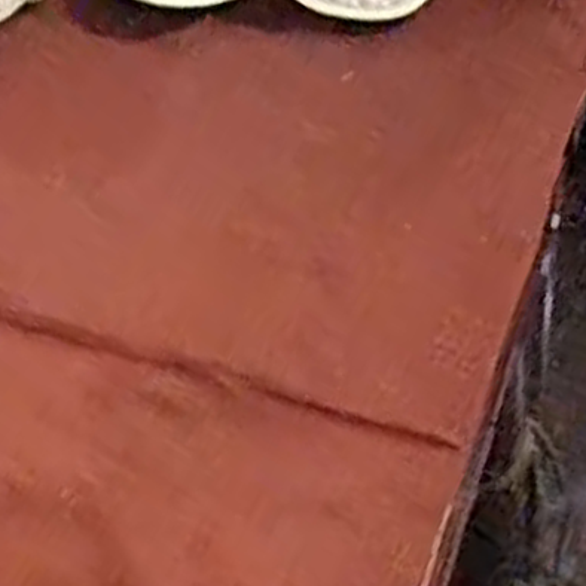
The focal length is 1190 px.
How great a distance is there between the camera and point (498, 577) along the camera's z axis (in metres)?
1.138

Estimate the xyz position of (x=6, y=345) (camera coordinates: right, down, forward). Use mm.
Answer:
(-122, 21, 520)

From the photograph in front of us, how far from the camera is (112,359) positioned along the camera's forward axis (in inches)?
20.01

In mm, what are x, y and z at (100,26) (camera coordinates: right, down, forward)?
(-106, -146, 644)

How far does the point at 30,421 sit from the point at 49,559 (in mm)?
60

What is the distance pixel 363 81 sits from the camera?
634mm

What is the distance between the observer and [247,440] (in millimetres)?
475

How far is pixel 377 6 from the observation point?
61.6cm

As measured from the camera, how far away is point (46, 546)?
0.465m

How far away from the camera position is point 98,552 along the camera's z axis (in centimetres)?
46.0

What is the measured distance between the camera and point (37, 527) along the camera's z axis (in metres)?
0.470

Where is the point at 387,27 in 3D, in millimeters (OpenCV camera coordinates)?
(50, -142, 623)

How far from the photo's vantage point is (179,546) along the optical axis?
17.93 inches
